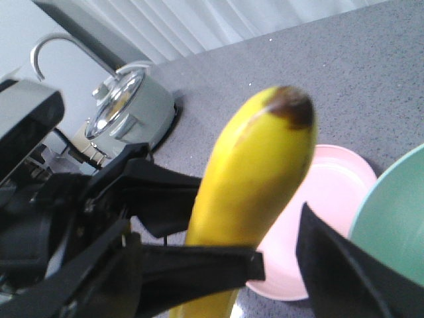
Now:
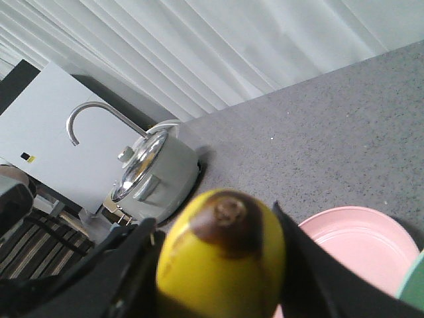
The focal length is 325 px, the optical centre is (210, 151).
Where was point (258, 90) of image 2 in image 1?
[238, 35]
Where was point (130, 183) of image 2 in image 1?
[105, 121]
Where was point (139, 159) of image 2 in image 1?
[113, 98]
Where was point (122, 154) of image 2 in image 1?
[96, 90]
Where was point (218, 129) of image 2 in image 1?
[195, 73]
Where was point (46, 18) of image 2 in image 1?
out of view
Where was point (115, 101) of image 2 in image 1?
[82, 36]
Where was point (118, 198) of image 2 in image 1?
[93, 135]
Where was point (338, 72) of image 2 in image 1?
[318, 22]
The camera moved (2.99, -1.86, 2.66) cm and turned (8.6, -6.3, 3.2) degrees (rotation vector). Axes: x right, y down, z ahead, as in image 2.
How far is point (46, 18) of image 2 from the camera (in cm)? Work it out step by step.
Match in image 1: out of view, so can't triangulate
Estimated depth ≈ 128.7 cm
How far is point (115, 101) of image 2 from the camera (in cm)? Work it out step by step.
Match in image 1: (82, 36)
Lens distortion: small
Corrected for the turn = (82, 36) rotated by (-8.6, 6.3, -3.2) degrees = (121, 97)
Parallax in x = 121 - 115 = 6 px, too small to triangulate
Estimated depth ≈ 187.1 cm
